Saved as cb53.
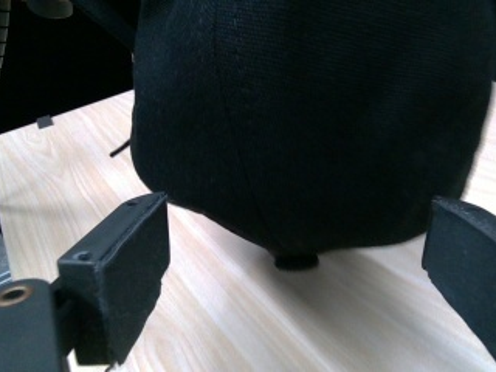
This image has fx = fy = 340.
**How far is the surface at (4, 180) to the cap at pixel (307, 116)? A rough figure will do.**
17 in

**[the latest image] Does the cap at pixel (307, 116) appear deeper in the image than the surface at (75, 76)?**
Nope

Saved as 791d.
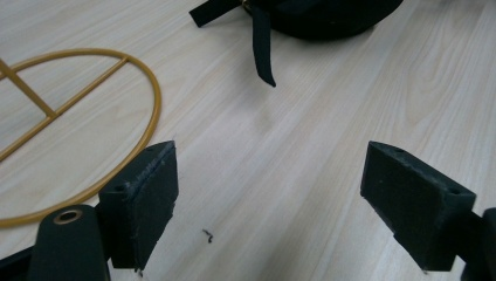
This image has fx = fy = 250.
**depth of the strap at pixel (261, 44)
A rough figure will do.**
7 in

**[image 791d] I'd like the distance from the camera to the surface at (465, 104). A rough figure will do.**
8 in

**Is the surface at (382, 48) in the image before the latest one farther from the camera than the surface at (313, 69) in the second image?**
Nope

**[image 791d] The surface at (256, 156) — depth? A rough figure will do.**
7 in

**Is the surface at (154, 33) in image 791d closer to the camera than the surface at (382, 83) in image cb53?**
Nope

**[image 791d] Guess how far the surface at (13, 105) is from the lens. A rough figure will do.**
8 in

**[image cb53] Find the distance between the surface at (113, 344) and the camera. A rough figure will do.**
3 in

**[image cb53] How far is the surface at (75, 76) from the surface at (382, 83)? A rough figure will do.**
47 in

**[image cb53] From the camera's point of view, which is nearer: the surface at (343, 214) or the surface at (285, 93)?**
The surface at (285, 93)

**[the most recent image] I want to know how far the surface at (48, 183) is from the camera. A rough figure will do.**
6 in

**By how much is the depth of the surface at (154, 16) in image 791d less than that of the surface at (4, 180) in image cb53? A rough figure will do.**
6 in

